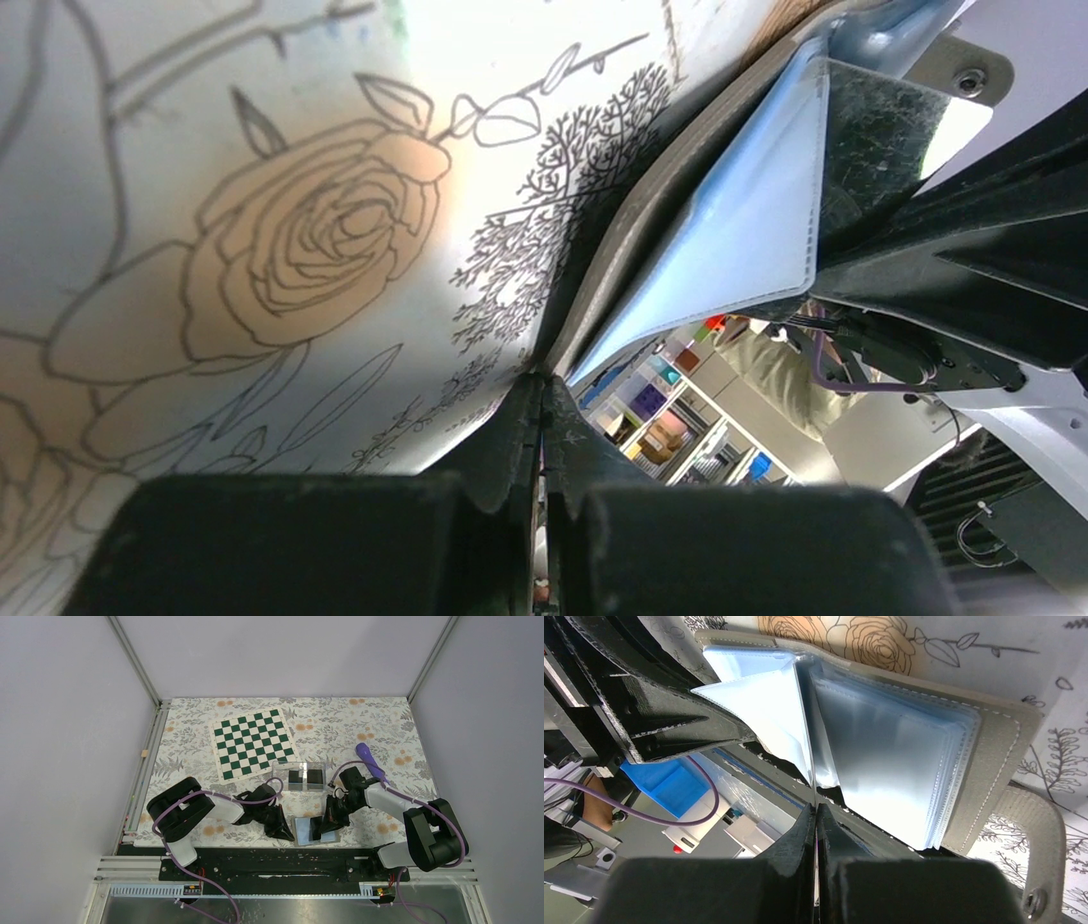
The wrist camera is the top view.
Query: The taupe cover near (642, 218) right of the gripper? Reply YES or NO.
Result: YES.
